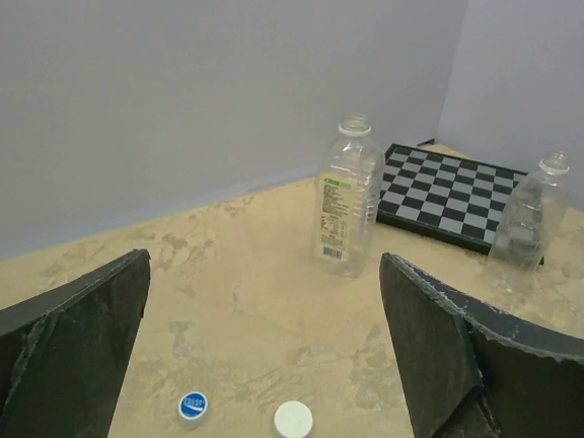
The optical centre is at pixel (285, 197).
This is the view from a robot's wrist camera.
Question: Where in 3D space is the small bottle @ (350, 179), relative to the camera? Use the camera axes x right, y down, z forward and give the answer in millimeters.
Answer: (81, -22, 496)

